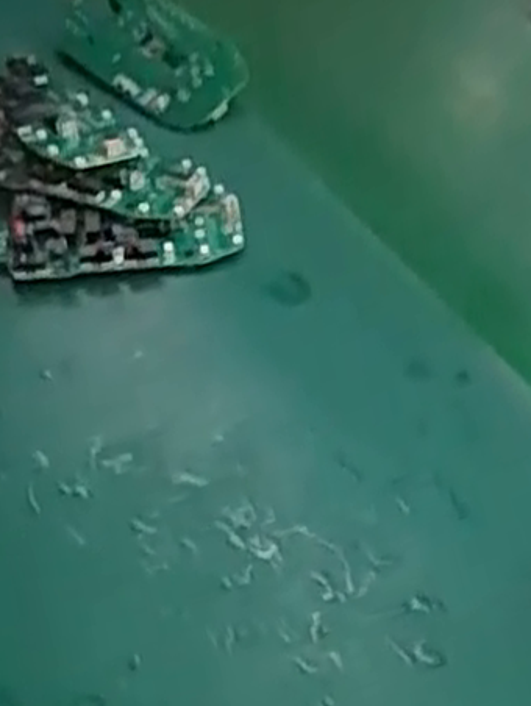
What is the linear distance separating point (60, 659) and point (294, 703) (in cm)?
7.2

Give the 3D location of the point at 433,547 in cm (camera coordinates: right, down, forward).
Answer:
(5.4, 6.2, 36.4)

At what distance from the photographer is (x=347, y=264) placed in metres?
0.443

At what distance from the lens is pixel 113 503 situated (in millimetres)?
377

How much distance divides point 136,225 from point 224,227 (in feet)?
0.110

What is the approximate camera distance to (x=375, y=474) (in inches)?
15.10

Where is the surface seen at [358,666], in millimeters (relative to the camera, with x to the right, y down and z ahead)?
(28, 95, 338)

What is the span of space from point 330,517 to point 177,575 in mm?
54

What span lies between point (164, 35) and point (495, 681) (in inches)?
12.63

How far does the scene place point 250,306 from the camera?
43.4cm

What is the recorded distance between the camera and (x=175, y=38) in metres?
0.525

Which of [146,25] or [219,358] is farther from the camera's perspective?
[146,25]

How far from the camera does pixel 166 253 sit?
44.6 cm

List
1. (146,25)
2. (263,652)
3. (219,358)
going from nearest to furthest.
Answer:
1. (263,652)
2. (219,358)
3. (146,25)

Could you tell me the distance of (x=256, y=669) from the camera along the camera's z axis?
338 millimetres

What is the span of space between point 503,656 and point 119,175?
241 millimetres

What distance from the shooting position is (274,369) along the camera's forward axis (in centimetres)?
41.4

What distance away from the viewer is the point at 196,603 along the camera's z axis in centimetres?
35.3

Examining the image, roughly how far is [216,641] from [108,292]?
0.153m

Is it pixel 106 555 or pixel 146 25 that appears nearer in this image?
pixel 106 555

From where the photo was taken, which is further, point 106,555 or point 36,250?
point 36,250

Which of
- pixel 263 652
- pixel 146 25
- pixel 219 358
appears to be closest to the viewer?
pixel 263 652

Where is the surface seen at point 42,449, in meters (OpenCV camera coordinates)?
(-0.076, 0.033, 0.391)
